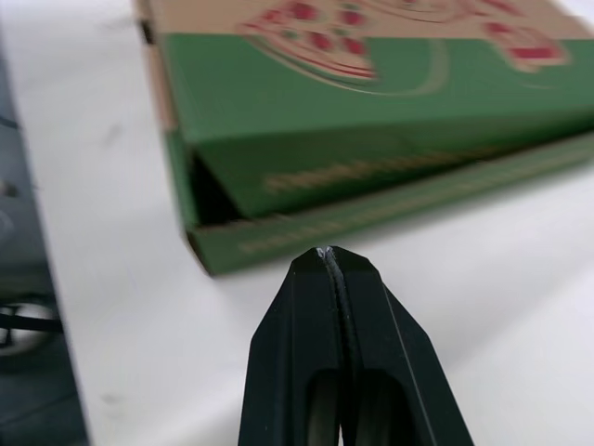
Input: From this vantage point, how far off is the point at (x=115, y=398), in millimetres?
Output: ~122 millimetres
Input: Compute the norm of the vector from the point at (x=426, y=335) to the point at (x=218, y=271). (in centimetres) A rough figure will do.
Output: ~9 centimetres
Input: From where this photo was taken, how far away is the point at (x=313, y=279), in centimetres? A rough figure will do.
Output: ~7 centimetres
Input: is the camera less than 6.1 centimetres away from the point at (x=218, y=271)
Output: no
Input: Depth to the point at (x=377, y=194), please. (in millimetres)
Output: ~134 millimetres
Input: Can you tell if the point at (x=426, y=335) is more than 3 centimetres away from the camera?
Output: yes
